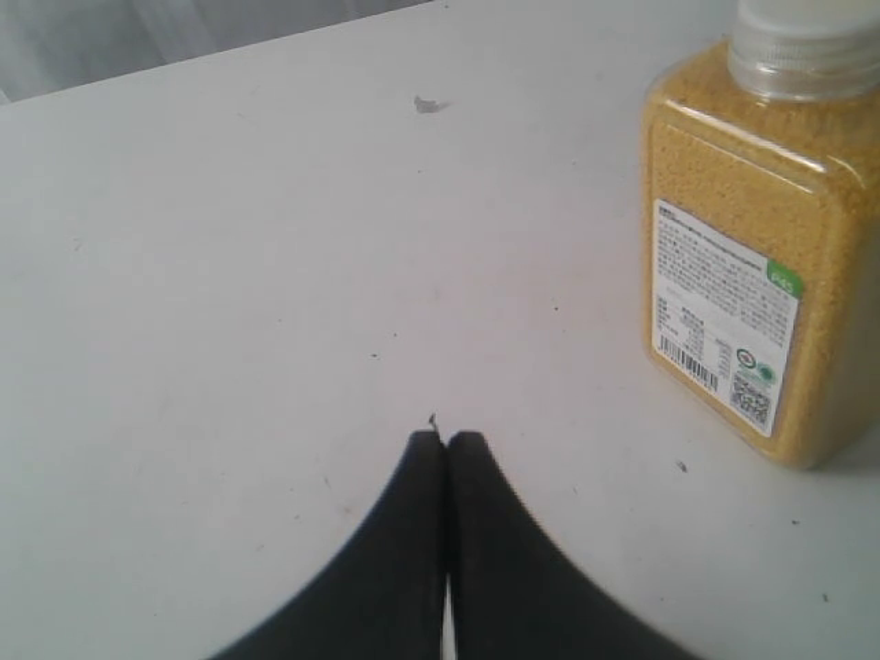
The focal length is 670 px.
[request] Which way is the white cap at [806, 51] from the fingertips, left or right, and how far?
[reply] Right 85 mm.
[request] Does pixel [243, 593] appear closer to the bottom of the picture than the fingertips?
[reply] Yes.
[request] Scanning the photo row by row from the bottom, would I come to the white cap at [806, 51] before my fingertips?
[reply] No.
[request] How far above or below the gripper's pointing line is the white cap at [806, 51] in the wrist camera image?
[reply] Up 70 mm.
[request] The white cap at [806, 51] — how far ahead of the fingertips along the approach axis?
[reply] 71 mm.
